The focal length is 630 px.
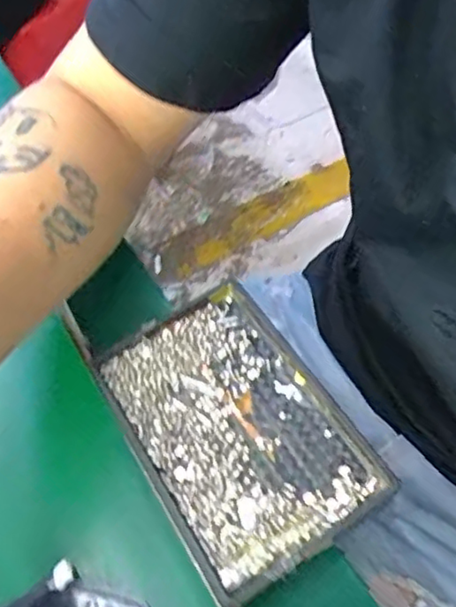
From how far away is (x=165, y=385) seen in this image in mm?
317

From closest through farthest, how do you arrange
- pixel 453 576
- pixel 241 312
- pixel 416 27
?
pixel 416 27 < pixel 241 312 < pixel 453 576

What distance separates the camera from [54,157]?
0.29 m

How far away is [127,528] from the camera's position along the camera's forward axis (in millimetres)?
302

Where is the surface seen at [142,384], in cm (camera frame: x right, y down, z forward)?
(-4.3, 4.1, 31.9)

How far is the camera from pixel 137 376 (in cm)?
32.2

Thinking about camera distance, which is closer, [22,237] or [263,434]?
[22,237]

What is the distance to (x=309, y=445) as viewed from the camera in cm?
29.6

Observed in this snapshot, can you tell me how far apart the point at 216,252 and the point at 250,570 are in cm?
114.2

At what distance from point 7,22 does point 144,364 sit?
93.7cm

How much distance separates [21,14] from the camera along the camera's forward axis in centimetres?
107.4

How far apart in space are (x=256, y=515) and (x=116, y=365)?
10.4 centimetres

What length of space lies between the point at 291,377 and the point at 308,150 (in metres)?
1.34

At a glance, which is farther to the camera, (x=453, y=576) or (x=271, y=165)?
(x=271, y=165)

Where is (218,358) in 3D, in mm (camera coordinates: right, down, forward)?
(-5, 28, 324)

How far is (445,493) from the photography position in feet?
1.31

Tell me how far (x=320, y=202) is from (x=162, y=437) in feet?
3.98

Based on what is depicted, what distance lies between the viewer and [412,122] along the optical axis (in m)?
0.25

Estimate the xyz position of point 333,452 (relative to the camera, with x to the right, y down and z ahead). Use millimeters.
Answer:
(49, 69, 293)

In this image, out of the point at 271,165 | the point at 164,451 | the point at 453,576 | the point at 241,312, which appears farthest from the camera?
the point at 271,165

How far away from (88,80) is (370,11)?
15.5 cm

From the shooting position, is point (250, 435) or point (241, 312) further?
point (241, 312)

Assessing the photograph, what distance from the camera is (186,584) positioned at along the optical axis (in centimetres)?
28.4
